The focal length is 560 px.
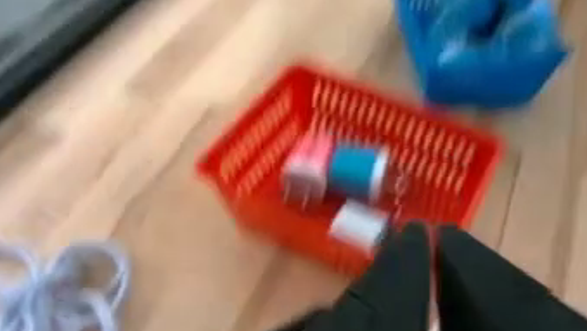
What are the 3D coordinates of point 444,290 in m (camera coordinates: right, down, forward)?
(0.024, 0.020, 0.087)

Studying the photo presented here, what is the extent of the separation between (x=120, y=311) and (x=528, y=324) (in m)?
0.359

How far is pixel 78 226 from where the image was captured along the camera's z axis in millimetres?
440

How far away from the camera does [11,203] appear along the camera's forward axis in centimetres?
45.3

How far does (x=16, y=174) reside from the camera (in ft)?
1.550

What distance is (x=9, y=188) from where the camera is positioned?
46.3cm

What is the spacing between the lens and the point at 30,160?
482 mm

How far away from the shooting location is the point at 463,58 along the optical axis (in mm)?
474

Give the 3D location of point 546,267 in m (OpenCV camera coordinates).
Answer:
(0.188, 0.077, 0.398)

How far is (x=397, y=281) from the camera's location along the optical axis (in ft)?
0.254

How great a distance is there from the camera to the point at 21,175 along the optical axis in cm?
47.1

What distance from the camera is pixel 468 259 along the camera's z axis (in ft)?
0.277

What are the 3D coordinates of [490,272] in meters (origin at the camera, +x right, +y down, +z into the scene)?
(0.029, 0.016, 0.079)
